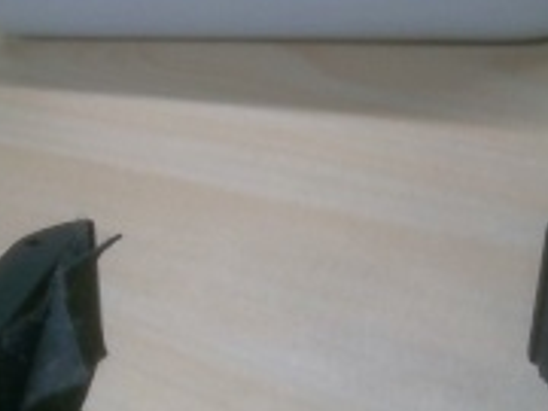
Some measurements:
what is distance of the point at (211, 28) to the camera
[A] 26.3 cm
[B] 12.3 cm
[A] 26.3 cm

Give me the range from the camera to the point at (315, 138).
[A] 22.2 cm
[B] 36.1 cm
[A] 22.2 cm

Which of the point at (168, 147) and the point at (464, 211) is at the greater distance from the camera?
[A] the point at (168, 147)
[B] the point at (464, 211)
[A] the point at (168, 147)

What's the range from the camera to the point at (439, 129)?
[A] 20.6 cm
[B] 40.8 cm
[A] 20.6 cm

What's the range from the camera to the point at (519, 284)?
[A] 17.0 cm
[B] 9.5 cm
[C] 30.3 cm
[A] 17.0 cm

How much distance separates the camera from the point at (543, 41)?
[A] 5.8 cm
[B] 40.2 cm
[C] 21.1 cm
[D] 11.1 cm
[C] 21.1 cm

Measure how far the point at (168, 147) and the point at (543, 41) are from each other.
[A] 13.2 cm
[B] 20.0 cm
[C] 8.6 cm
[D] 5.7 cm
[A] 13.2 cm

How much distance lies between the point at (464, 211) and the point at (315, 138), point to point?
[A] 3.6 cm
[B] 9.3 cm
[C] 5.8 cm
[C] 5.8 cm

